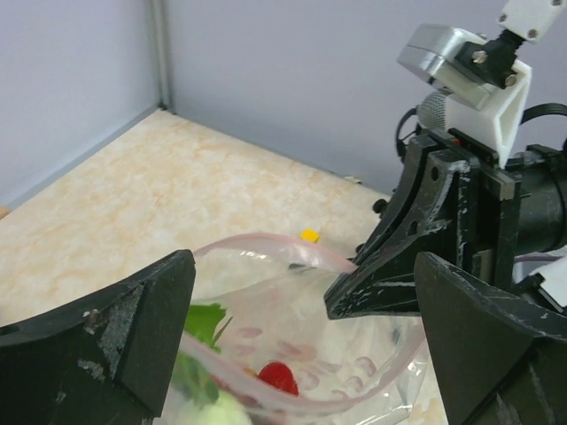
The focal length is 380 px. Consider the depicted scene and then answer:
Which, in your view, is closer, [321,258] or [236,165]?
[321,258]

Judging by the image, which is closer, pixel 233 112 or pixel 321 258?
pixel 321 258

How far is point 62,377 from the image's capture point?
71 mm

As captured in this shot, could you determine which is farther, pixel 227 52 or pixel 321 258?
pixel 227 52

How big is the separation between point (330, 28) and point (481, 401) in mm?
679

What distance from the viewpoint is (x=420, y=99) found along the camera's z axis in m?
0.675

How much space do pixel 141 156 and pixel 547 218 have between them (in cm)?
69.4

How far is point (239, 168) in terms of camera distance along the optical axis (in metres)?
0.755

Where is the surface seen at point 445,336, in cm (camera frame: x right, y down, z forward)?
(4.9, 3.8, 11.4)

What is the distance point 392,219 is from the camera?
9.04 inches

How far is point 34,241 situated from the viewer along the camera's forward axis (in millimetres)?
582

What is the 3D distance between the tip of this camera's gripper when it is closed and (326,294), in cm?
10.9

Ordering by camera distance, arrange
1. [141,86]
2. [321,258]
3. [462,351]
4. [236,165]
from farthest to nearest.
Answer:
[141,86] > [236,165] > [321,258] > [462,351]

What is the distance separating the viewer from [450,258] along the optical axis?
20.5 cm

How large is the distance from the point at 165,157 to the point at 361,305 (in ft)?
2.000

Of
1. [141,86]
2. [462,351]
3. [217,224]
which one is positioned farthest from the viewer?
[141,86]

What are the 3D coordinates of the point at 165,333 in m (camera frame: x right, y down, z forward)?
(-0.037, 0.038, 0.121)

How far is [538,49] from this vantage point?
548 millimetres

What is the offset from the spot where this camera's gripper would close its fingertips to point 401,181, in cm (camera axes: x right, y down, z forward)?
(6.5, -3.8, 8.2)

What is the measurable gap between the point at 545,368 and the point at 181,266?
10.8 centimetres

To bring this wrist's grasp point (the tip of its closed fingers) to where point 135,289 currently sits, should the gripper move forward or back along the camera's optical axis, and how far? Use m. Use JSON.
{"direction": "back", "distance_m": 0.047}

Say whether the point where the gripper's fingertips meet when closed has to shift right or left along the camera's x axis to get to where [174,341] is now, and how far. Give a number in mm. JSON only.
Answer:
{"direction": "left", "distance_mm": 43}

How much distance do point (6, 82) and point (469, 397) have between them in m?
0.684

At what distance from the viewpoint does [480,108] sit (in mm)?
182

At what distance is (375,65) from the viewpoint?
66.9 cm

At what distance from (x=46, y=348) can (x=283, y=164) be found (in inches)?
28.57

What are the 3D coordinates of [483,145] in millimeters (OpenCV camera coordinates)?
(104, -35, 193)
